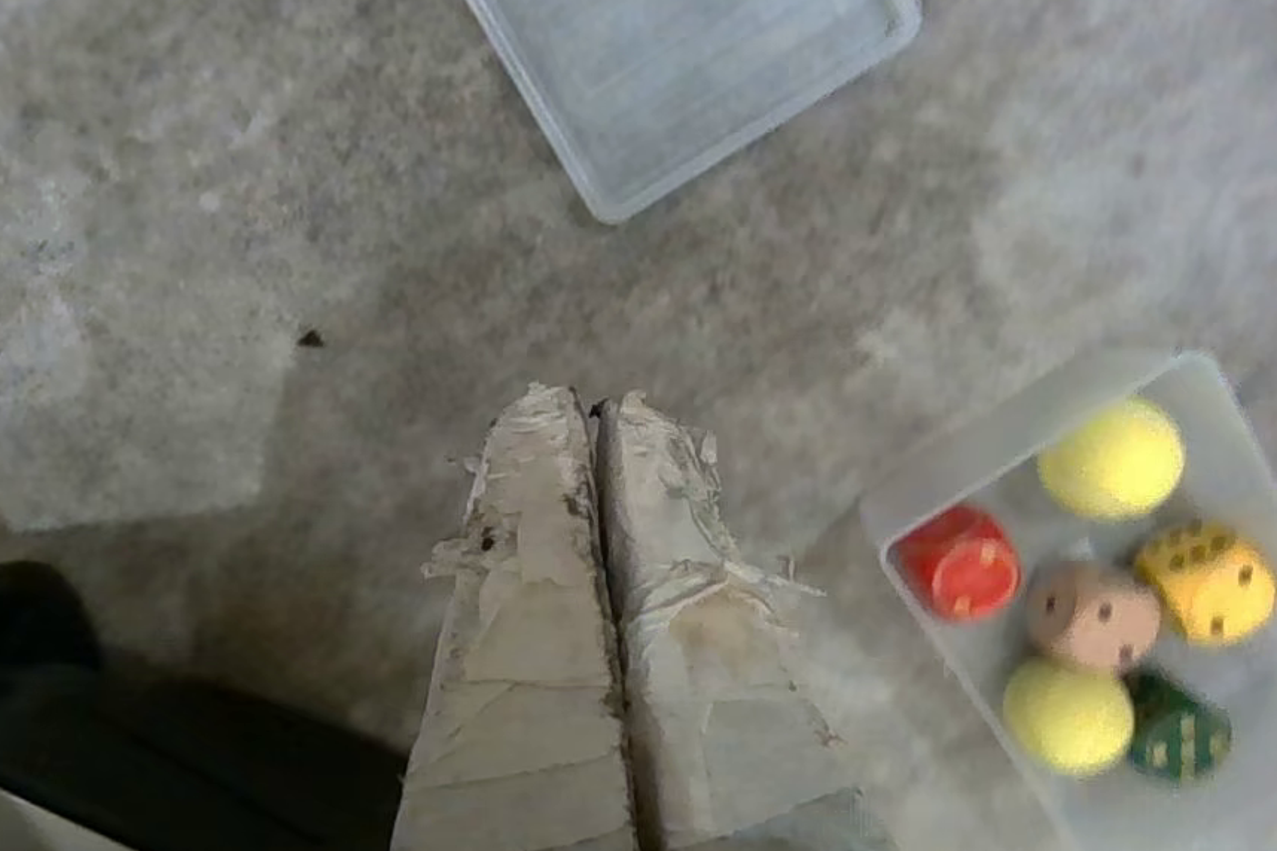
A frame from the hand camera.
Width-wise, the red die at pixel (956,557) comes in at 2 inches.
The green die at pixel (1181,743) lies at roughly 21 inches from the camera.
